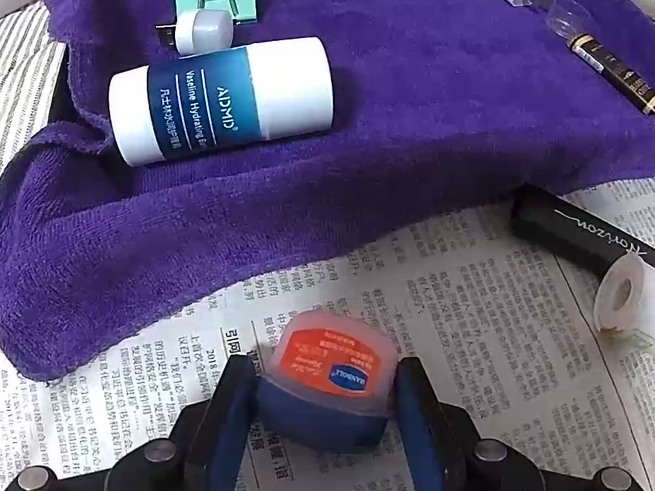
- Pick the farther one: the purple towel or the small round white cap at (128, 98). Answer in JSON.
- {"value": "purple towel"}
- If I'm looking through this camera, how far away is the orange label at (328, 362)? Report lengths in millimeters. Answer in JSON.
- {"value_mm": 109}
- The orange label at (328, 362) — real length? Report lengths in millimeters. Answer in JSON.
- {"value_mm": 24}
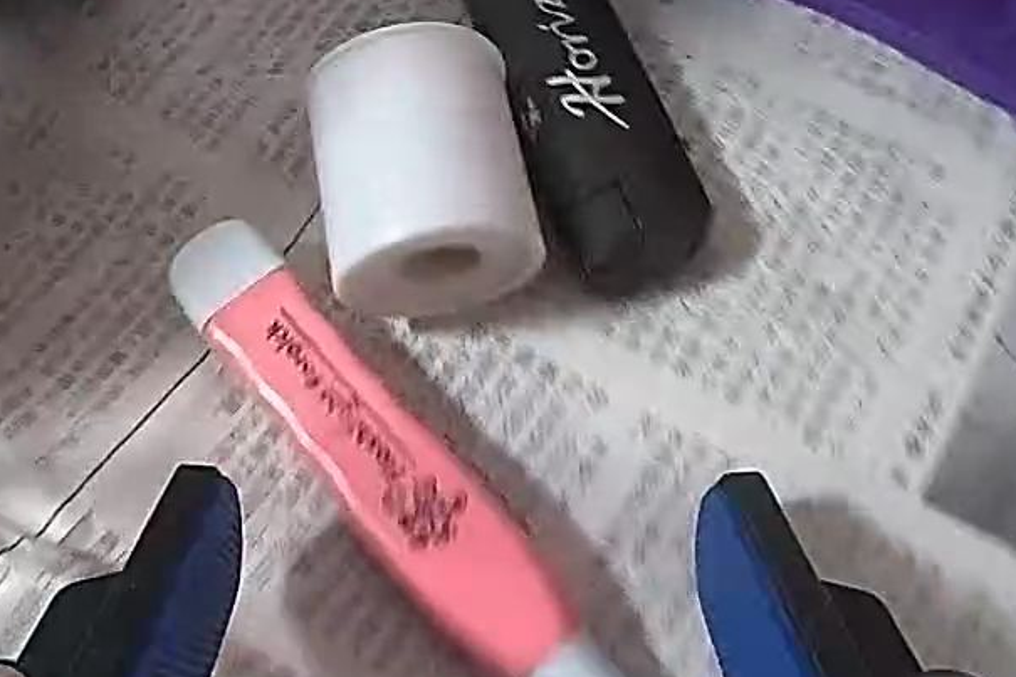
- If I'm looking through this camera, how far away is the white roll at (430, 219)? Report lengths in millimeters. Answer in JSON.
- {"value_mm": 125}
- The white roll at (430, 219) — real length? Report lengths in millimeters. Answer in JSON.
- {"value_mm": 39}
